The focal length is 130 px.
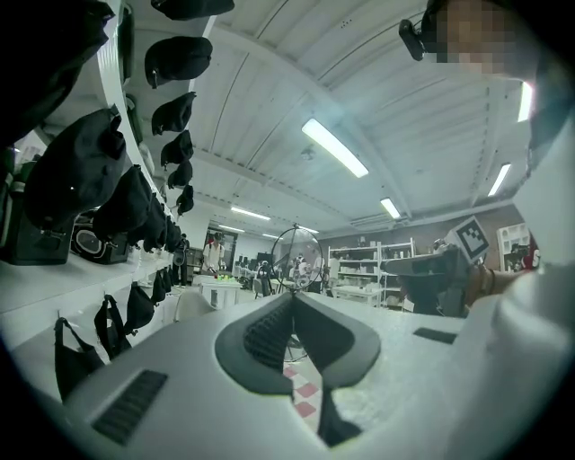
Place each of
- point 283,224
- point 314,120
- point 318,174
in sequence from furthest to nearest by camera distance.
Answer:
point 283,224 > point 318,174 > point 314,120

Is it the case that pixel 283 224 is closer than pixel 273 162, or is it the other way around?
pixel 273 162

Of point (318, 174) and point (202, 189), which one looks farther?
point (202, 189)

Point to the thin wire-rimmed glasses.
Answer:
(296, 261)

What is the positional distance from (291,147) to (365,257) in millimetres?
4027

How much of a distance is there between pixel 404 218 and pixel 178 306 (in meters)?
5.18

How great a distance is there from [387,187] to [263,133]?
2.70m

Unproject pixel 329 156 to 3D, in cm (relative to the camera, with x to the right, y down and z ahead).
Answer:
(64.9, -116.5, 204.1)

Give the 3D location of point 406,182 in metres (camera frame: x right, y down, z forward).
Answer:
(2.428, -0.930, 2.236)

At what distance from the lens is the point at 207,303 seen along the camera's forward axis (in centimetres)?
114.9

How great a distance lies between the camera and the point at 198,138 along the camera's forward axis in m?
1.75

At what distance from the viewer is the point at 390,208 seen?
266.0cm

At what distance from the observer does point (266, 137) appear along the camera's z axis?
5.824 ft

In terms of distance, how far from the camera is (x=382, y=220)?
3.79m

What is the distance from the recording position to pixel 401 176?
2106 mm

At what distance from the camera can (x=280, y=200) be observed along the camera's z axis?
12.451 feet

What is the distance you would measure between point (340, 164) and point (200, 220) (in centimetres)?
476.3

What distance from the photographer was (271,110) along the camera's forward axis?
135.6 centimetres
